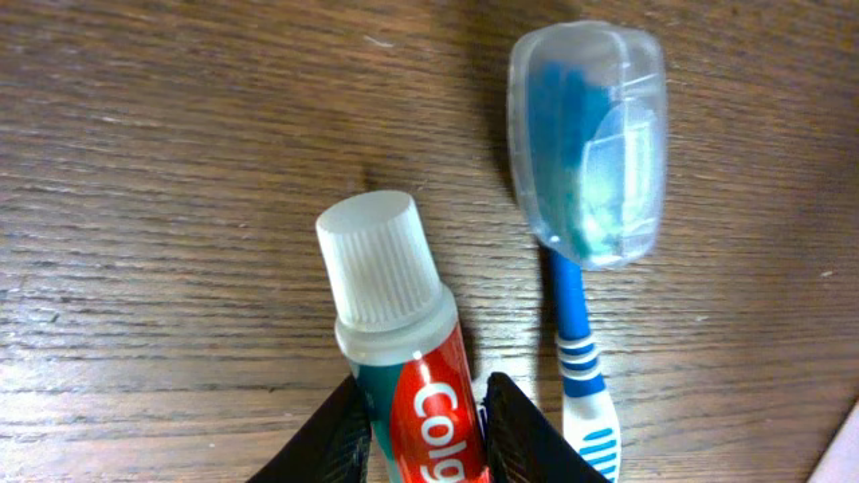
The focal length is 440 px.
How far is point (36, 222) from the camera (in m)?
0.072
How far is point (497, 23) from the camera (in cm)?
7.4
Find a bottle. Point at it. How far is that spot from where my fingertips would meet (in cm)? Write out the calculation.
Where the fingertips would meet: pixel (426, 396), depth: about 9.5 cm
Bottle: pixel (397, 333), depth: about 7.3 cm
Forward = object depth - fingertip depth = 7.3 - 9.5 = -2.2 cm
Right of the fingertips: about -0.5 cm
Down from the fingertips: about -1.8 cm
Total distance = sqrt(forward^2 + right^2 + down^2) = sqrt((-2.2)^2 + (-0.5)^2 + (-1.8)^2) = 2.9 cm
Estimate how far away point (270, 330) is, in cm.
8.8
